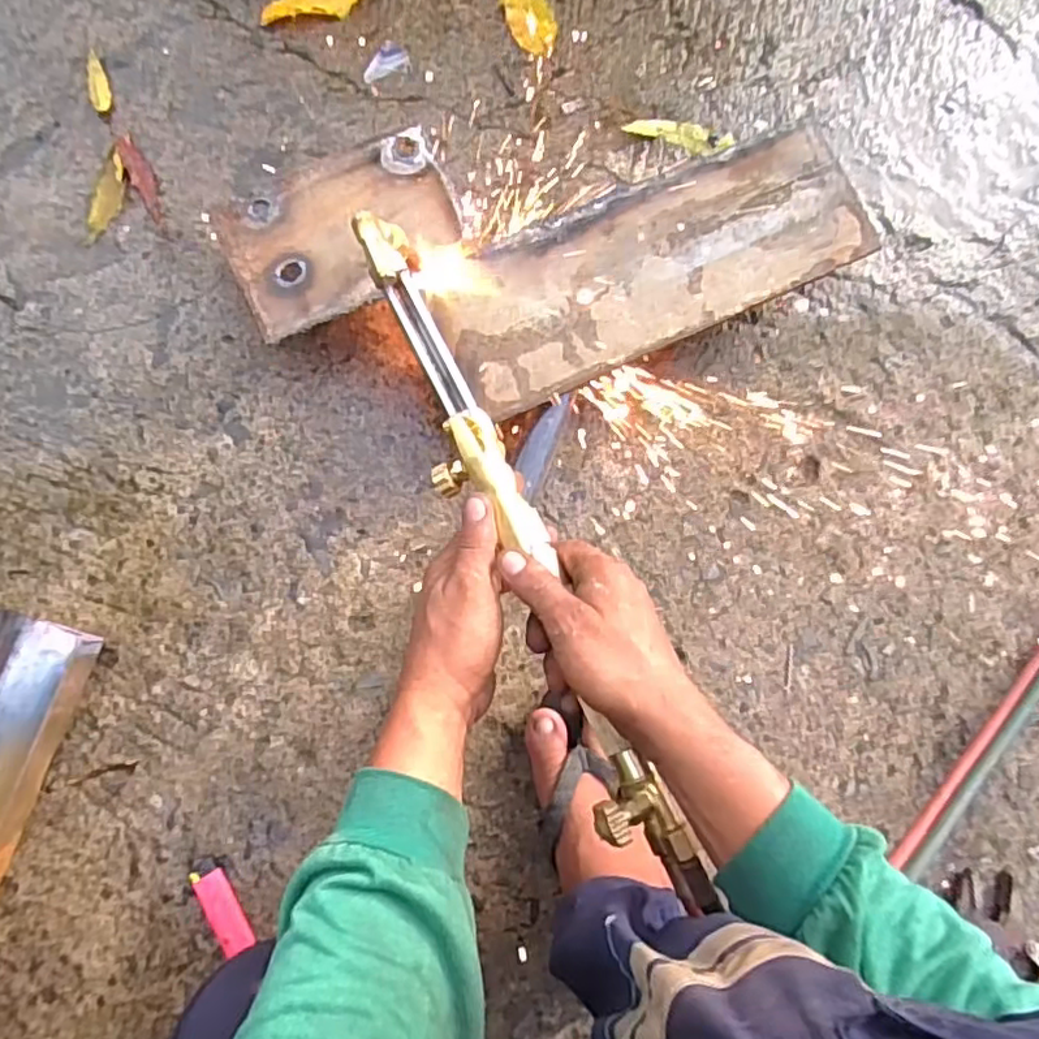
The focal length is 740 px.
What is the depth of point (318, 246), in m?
0.60
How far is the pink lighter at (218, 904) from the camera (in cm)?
54.8
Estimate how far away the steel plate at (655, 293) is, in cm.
60.8
